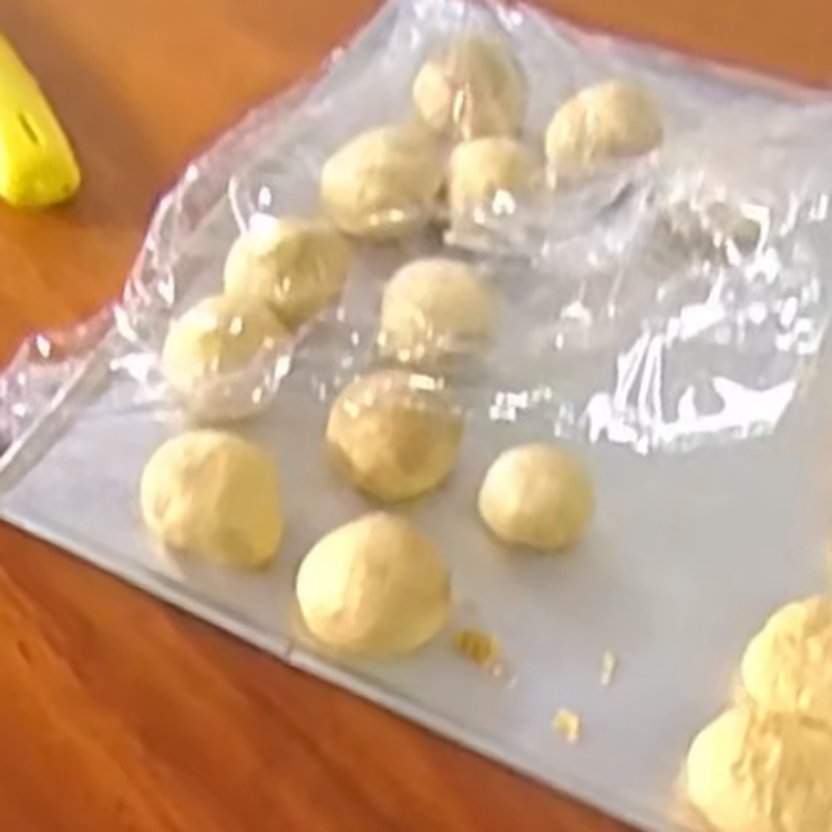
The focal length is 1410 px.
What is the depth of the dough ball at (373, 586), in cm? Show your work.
Edges: (295, 585), (451, 585)
True size ≈ 4.8 cm
Size in the image = 451 - 295 = 156 px
Distance = focal length · true size / size in the image = 1410 · 4.8 / 156 = 43.4 cm
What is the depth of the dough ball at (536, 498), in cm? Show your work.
Edges: (477, 498), (593, 498)
True size ≈ 3.8 cm
Size in the image = 593 - 477 = 116 px
Distance = focal length · true size / size in the image = 1410 · 3.8 / 116 = 46.2 cm
